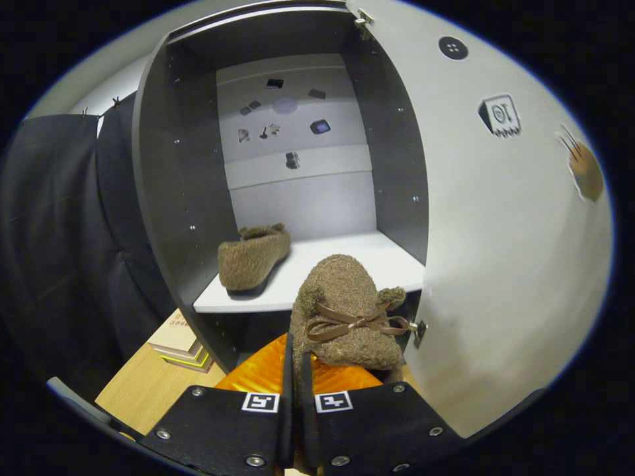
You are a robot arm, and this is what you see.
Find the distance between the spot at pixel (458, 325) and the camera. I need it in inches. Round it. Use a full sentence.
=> As far as I can tell, the spot at pixel (458, 325) is 7 in from the camera.
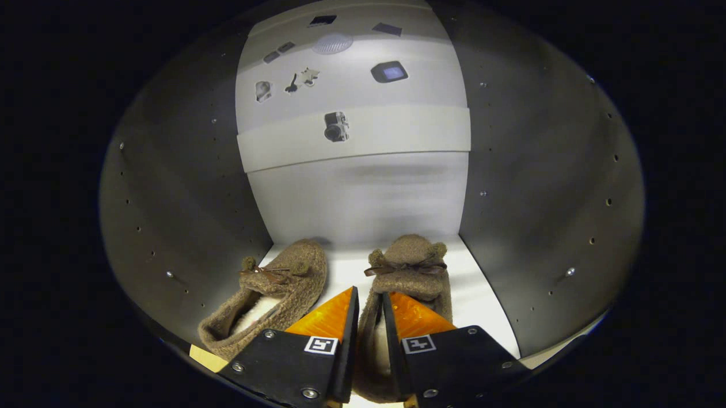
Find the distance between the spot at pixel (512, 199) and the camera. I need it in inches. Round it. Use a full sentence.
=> As far as I can tell, the spot at pixel (512, 199) is 6 in from the camera.
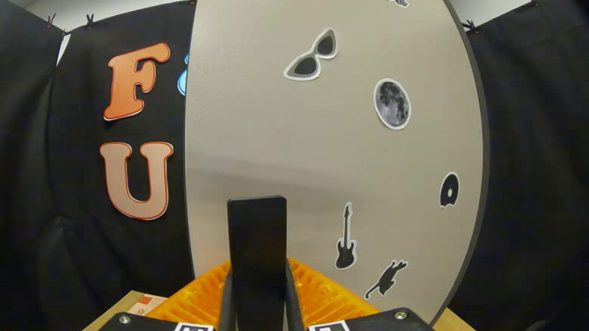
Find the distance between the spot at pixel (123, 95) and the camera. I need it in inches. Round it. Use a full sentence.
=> As far as I can tell, the spot at pixel (123, 95) is 26 in from the camera.
